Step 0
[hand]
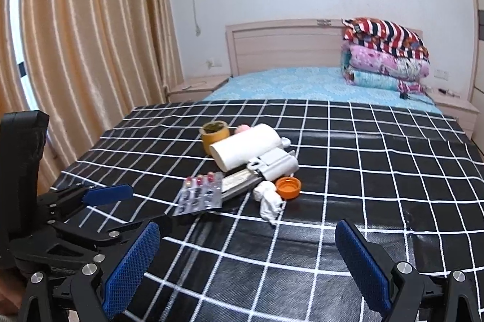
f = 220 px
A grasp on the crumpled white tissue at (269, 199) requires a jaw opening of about 26 mm.
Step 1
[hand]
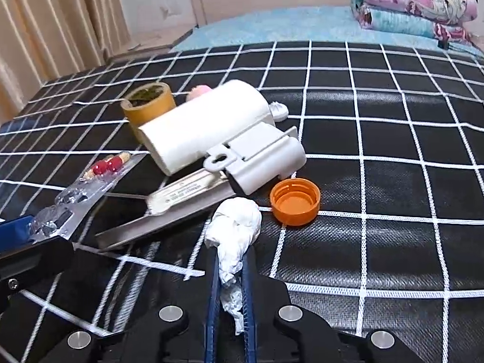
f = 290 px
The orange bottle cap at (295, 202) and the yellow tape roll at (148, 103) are 161 mm apart.
